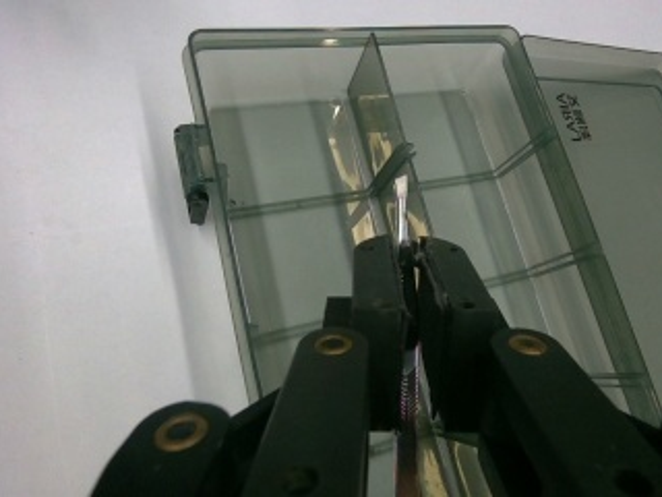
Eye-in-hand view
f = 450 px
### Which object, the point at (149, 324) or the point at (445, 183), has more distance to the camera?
The point at (445, 183), by depth.

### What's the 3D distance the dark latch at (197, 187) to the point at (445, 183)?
Approximately 10.8 cm.

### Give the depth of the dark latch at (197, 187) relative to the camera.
About 14.4 cm from the camera.

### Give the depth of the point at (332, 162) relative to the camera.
Somewhere near 19.0 cm.

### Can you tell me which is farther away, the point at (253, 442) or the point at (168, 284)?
The point at (168, 284) sits farther back.

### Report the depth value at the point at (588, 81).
Estimated at 23.4 cm.

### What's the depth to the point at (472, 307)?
Maybe 7.6 cm.

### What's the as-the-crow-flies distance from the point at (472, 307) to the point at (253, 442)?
It's about 4.1 cm.

